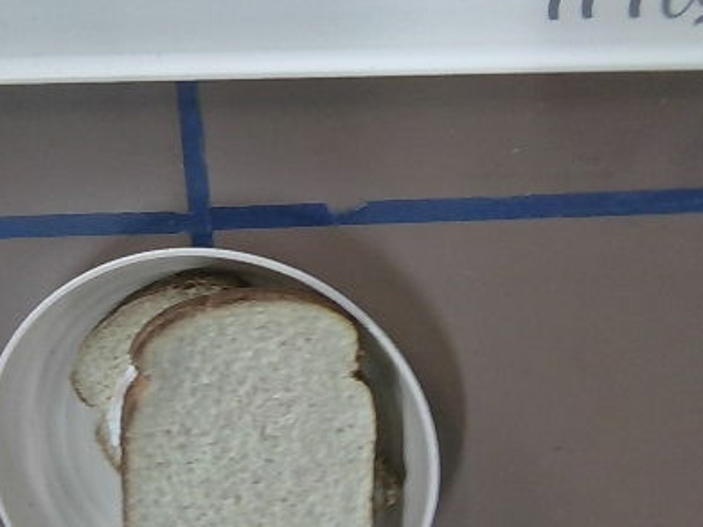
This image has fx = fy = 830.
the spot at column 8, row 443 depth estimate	0.366 m.
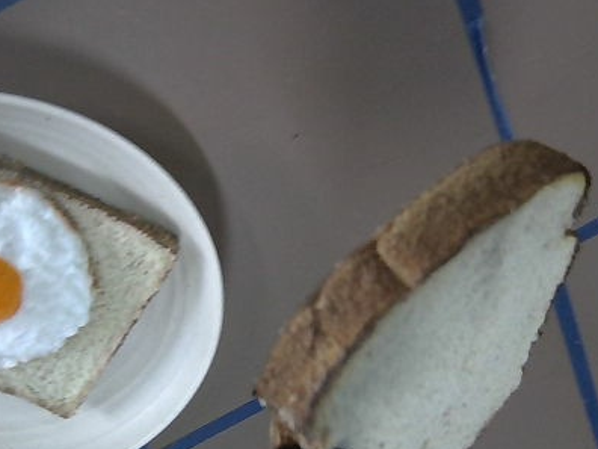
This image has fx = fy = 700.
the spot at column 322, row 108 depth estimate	0.311 m.
